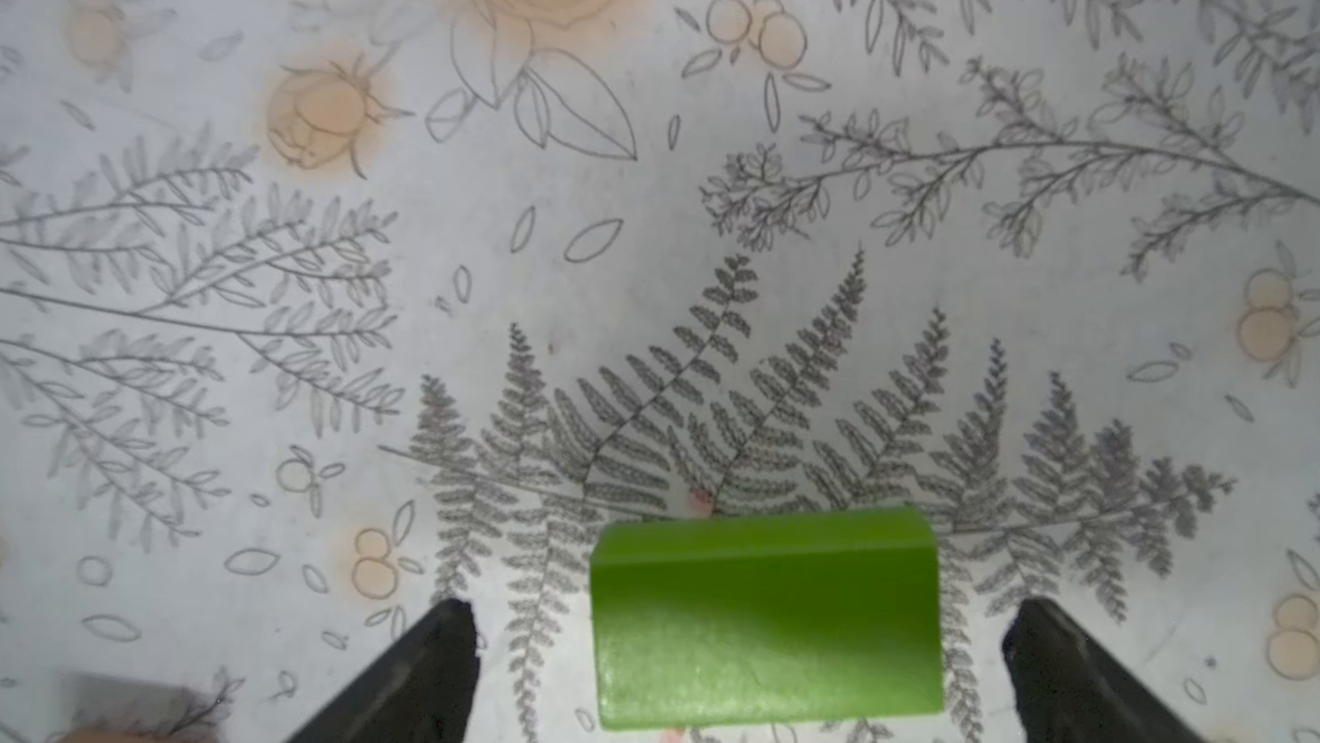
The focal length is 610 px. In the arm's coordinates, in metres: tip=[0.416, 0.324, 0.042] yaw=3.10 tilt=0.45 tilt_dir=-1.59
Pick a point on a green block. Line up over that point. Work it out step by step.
Green block: at (761, 619)
Where the gripper would land: (748, 597)
Gap right in the picture ≈ 0.002 m
Gap up in the picture ≈ -0.004 m
Picture right, in the arm's axes = (cos(yaw), sin(yaw)) = (cos(3.10), sin(3.10)) = (-0.999, 0.042)
Picture up, in the arm's axes = (-sin(yaw), cos(yaw)) = (-0.042, -0.999)
Move = gap right · picture right + gap up · picture up = 0.002 · (-0.999, 0.042) + (-0.004) · (-0.042, -0.999) = (-0.002, 0.004) m
Goal = tip + move = (0.416, 0.324) + (-0.002, 0.004) = (0.414, 0.328) m
Length of the move = √((-0.002)² + 0.004²) = 0.004 m
Already lined up (within 0.02 m)? 0.004 < 0.02, so yes
